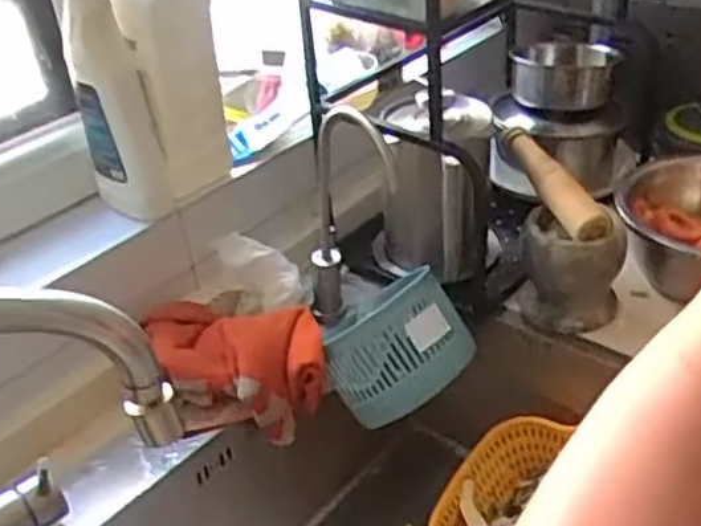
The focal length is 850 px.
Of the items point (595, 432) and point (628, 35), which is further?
point (628, 35)

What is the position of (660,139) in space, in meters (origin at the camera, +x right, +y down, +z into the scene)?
(0.401, -0.159, 1.096)

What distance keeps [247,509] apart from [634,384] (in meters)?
0.57

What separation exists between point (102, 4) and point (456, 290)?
1.508 feet

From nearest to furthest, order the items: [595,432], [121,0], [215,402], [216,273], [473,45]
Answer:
[595,432]
[121,0]
[215,402]
[216,273]
[473,45]

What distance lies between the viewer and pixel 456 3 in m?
0.79

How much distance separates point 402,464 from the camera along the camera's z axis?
984mm

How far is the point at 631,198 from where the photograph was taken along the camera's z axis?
951 mm

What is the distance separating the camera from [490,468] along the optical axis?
2.990 ft

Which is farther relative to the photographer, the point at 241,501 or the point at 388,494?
the point at 388,494

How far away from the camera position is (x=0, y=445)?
2.375 ft

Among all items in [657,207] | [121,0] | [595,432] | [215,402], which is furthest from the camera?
[657,207]

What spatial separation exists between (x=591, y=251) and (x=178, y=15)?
17.01 inches

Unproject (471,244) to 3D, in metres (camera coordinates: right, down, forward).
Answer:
(0.128, -0.019, 0.898)

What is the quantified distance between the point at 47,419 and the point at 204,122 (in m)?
0.32

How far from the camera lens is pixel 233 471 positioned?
807mm

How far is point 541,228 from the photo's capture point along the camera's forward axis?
0.84 meters

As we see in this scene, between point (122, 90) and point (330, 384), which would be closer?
point (122, 90)

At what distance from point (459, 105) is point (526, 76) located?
0.17 meters

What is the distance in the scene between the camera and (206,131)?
0.84m

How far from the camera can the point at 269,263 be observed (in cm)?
88.2

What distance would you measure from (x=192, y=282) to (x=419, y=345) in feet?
0.79

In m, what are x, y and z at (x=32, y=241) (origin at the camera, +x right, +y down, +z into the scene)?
(-0.282, -0.019, 0.767)
